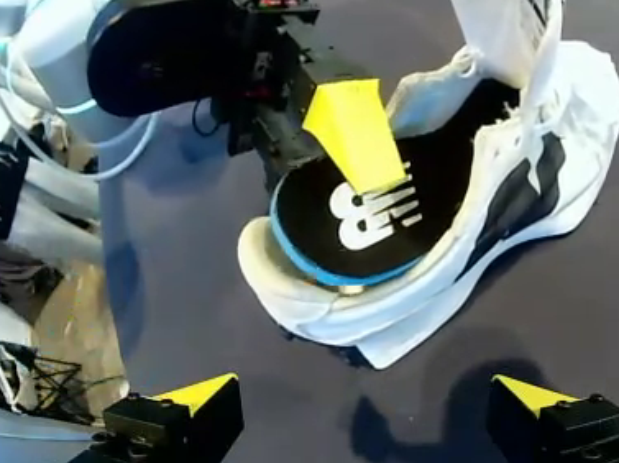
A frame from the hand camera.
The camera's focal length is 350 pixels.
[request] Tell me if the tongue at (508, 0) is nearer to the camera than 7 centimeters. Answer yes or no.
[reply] no
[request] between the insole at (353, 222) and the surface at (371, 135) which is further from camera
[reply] the insole at (353, 222)
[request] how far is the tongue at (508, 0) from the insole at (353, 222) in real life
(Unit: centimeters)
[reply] 12.2 centimeters
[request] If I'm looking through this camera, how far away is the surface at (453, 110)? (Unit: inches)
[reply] 6.3 inches
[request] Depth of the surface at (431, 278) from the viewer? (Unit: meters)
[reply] 0.139 meters
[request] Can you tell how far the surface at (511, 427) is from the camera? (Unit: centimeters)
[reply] 7.3 centimeters
